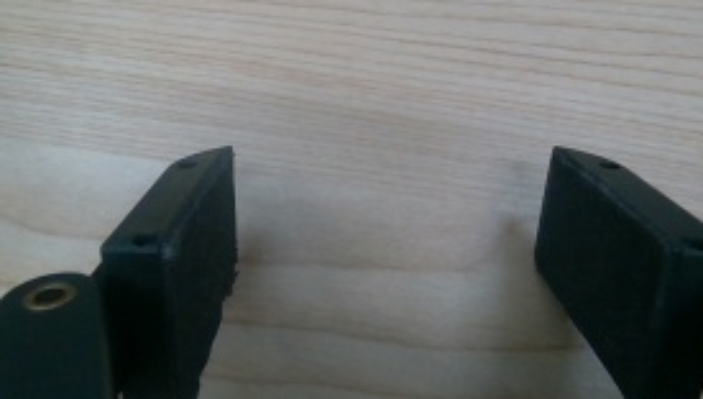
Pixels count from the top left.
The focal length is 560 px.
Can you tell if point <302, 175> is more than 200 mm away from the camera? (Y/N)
N
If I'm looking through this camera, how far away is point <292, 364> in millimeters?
102 mm
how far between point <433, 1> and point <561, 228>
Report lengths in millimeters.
73 mm
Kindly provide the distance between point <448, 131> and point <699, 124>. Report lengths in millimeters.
55 mm
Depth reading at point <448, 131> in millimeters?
121 mm
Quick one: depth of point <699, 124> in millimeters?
123 mm
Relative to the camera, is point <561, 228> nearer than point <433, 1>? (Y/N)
Y
